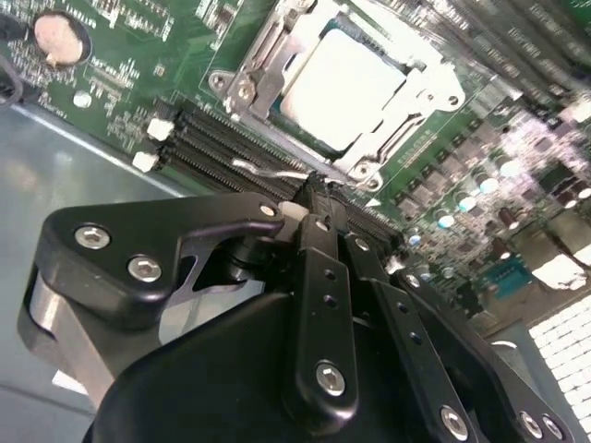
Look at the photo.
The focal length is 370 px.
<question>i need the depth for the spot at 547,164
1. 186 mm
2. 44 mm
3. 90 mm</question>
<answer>1</answer>
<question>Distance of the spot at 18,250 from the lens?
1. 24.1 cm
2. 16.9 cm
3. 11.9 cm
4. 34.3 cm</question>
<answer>1</answer>
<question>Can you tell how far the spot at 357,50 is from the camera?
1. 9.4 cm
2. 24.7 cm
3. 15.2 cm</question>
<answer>3</answer>
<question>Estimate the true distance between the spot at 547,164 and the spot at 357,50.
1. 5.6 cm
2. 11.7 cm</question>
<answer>2</answer>
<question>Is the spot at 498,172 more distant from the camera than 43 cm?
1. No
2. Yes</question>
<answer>1</answer>
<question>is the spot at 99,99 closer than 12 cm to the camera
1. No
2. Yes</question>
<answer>1</answer>
